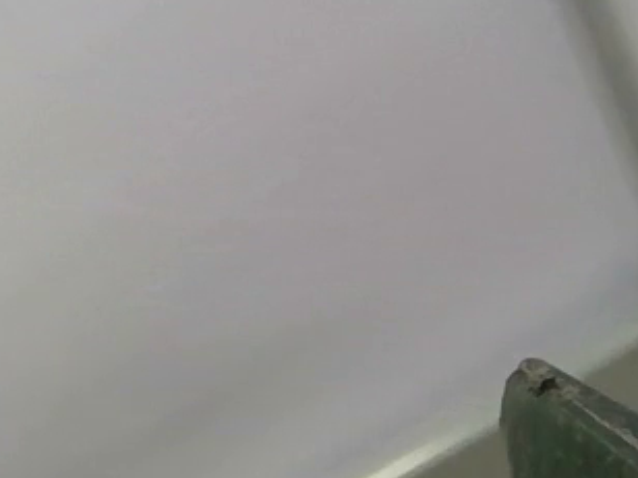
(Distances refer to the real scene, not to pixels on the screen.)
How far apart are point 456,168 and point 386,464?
0.955 ft

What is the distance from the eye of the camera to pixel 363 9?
775 millimetres

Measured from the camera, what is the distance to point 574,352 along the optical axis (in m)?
0.863

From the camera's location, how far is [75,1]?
2.335 ft

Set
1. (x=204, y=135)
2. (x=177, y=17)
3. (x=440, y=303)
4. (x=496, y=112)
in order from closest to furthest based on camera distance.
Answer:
1. (x=177, y=17)
2. (x=204, y=135)
3. (x=496, y=112)
4. (x=440, y=303)

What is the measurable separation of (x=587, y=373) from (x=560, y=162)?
0.204 m

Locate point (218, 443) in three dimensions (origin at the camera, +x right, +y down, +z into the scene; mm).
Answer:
(-106, 215, 929)

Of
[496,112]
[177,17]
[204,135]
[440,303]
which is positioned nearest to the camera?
[177,17]

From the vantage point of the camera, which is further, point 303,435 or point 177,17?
point 303,435

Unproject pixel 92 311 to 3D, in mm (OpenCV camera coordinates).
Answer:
(-214, 68, 829)

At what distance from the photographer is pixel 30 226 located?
0.780m

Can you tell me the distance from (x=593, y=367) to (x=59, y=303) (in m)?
0.496

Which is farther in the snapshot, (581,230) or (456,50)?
(581,230)

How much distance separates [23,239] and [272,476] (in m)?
0.380

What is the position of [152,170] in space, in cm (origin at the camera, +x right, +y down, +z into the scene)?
(-14.8, -6.0, 78.7)

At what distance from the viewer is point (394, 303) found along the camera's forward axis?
35.80 inches

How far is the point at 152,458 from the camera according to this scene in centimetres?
91.6

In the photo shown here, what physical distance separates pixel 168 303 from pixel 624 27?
46.6cm

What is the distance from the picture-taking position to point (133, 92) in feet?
2.475

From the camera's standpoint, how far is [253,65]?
771 mm

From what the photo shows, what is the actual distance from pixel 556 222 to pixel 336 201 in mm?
232

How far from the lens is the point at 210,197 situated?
0.812 meters
